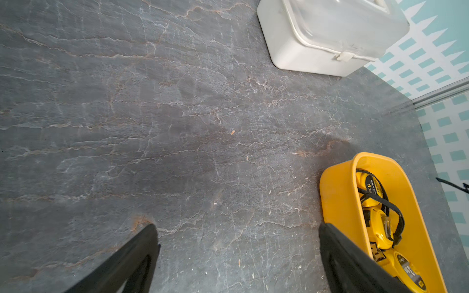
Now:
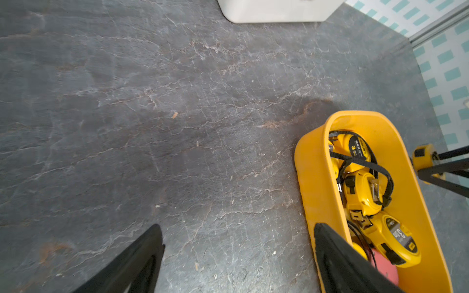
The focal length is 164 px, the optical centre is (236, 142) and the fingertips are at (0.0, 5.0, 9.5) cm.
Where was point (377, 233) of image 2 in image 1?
[390, 265]
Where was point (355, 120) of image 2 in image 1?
[370, 162]
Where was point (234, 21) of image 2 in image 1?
[279, 67]
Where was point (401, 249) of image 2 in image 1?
[412, 284]
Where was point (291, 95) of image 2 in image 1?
[318, 132]
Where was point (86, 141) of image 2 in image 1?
[172, 141]
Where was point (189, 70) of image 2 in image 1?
[245, 99]
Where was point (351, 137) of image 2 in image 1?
[367, 176]
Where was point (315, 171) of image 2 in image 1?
[341, 197]
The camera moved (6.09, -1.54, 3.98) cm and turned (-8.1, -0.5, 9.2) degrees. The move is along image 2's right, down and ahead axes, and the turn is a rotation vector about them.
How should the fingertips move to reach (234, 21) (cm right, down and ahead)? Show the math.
Match in image 1: (279, 67)
Lens distortion: small
Corrected for the turn = (279, 67) rotated by (8.1, 0.5, -9.2) degrees = (269, 30)
Shift in x = 269 - 234 = 35 px
Pixels from centre = 269 - 236 = 33 px
Depth = (focal length * move right - pixels from centre * move ahead) / shift = (164 * 6.09 - 33 * 3.98) / 35 = (998.76 - 131.34) / 35 = 867.42 / 35 = 24.8 cm
Right of the camera ≈ -0.4 cm
Down from the camera ≈ -17.2 cm
From the fingertips = (right, down, depth) - fingertips = (-0.4, -17.2, 24.8) - (0.0, 5.0, 9.5) = (-0.4, -22.2, 15.3) cm
Between the fingers? no
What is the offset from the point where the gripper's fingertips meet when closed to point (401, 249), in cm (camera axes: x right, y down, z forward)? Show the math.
Match in image 1: (412, 284)
Lens distortion: small, but non-square pixels can throw off triangulation
Estimated depth ≈ 19.7 cm
Right of the camera ≈ 19.8 cm
Down from the camera ≈ 12.2 cm
From the fingertips = (right, down, depth) - fingertips = (19.8, 12.2, 19.7) - (0.0, 5.0, 9.5) = (19.8, 7.2, 10.2) cm
Between the fingers? no
